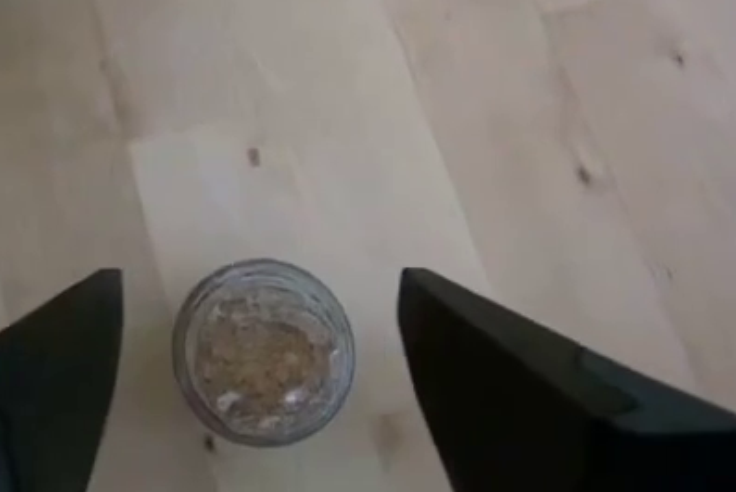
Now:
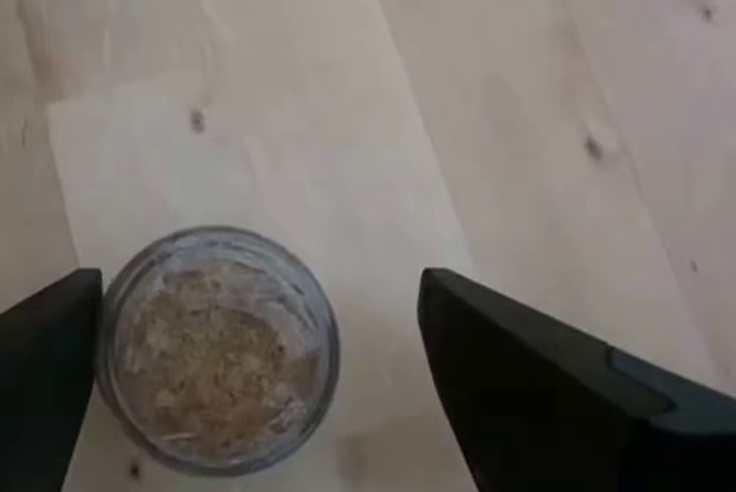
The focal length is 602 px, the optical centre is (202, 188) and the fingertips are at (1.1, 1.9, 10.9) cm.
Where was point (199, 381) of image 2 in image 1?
[255, 377]
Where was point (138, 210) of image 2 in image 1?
[207, 230]
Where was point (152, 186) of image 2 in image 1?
[218, 210]
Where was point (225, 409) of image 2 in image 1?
[276, 395]
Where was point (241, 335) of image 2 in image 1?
[282, 338]
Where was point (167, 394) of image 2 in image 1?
[233, 389]
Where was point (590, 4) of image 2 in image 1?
[580, 54]
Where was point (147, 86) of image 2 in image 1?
[211, 127]
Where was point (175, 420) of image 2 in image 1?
[242, 407]
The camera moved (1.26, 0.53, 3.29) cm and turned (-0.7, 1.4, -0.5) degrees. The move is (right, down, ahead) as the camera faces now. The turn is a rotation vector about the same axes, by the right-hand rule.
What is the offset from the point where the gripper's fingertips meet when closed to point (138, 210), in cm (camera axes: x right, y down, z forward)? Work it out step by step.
Same point in image 1: (207, 230)
Lens distortion: small
Corrected for the turn = (207, 230) rotated by (0.7, -1.4, 0.5) degrees = (192, 223)
Parallax in x = 192 - 138 = 54 px
Pixels from centre = 192 - 202 = -10 px
Depth = (focal length * move right - pixels from centre * move ahead) / parallax = (602 * 1.26 - (-10) * 3.29) / 54 = (758.52 - (-32.9)) / 54 = 791.42 / 54 = 14.7 cm
Right of the camera = (x - centre x) * depth / focal length = (138 - 202) * 14.7 / 602 = -1.6 cm
Down from the camera = (y - centre y) * depth / focal length = (210 - 188) * 14.7 / 602 = 0.5 cm
Offset = (right, down, depth) - fingertips = (-1.6, 0.5, 14.7) - (1.1, 1.9, 10.9) = (-2.7, -1.4, 3.8) cm
Would the fingertips close on that exact spot? no
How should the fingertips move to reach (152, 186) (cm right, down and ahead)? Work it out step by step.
Same point in image 1: (218, 210)
Lens distortion: small
Corrected for the turn = (218, 210) rotated by (0.7, -1.4, 0.5) degrees = (203, 203)
Parallax in x = 203 - 152 = 51 px
Pixels from centre = 203 - 202 = 1 px
Depth = (focal length * move right - pixels from centre * move ahead) / parallax = (602 * 1.26 - 1 * 3.29) / 51 = (758.52 - 3.29) / 51 = 755.23 / 51 = 14.8 cm
Right of the camera = (x - centre x) * depth / focal length = (152 - 202) * 14.8 / 602 = -1.2 cm
Down from the camera = (y - centre y) * depth / focal length = (186 - 188) * 14.8 / 602 = 0.0 cm
Offset = (right, down, depth) - fingertips = (-1.2, 0.0, 14.8) - (1.1, 1.9, 10.9) = (-2.3, -1.9, 3.9) cm
Would the fingertips close on that exact spot? no
